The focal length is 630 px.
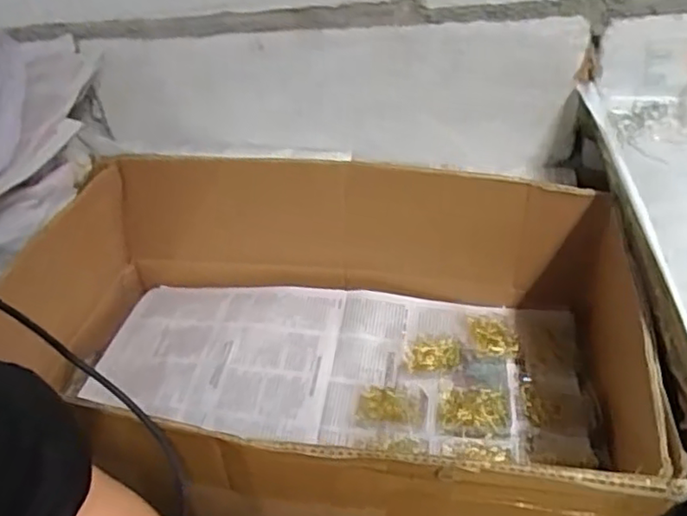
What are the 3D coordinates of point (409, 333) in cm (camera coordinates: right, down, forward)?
(7.9, 9.0, 75.2)

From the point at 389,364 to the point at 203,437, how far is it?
1.024 feet

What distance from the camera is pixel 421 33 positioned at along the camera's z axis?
0.717m

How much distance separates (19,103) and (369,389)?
1.569 ft

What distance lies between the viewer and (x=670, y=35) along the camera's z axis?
0.680 m

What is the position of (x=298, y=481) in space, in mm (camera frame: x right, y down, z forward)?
(-32, 163, 458)

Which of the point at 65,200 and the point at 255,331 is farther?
the point at 255,331

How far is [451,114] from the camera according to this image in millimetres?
774

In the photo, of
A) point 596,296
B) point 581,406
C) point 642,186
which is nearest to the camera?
point 642,186

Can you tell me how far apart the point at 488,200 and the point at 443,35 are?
0.646 ft

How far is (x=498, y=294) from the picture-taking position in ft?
2.532

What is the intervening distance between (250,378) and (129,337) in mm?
168

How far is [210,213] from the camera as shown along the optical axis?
30.95 inches

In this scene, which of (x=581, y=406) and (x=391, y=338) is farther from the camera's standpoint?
(x=391, y=338)

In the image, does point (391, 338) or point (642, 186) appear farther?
point (391, 338)

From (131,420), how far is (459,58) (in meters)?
0.526

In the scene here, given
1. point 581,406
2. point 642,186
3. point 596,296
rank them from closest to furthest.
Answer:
point 642,186 → point 581,406 → point 596,296

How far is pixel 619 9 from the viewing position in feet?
2.207

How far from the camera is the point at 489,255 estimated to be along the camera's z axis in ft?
2.407

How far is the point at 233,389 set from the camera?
70.3 cm

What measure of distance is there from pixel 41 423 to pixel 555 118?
0.640 metres

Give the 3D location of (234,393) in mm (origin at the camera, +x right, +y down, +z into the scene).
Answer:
(-121, 150, 700)

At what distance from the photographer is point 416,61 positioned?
2.428 feet
